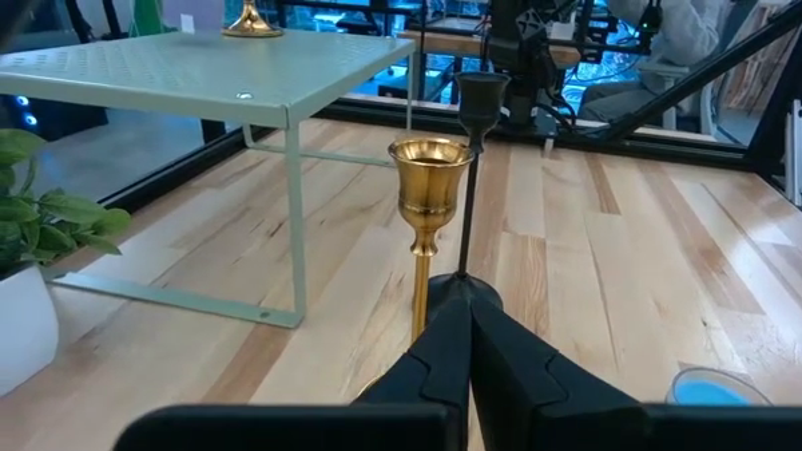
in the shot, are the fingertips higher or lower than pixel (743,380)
In the shot, the fingertips appear higher than pixel (743,380).

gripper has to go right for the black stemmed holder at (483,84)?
yep

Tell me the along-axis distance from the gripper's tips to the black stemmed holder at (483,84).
The black stemmed holder at (483,84) is 6.8 inches ahead.

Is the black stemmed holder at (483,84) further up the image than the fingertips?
Yep.

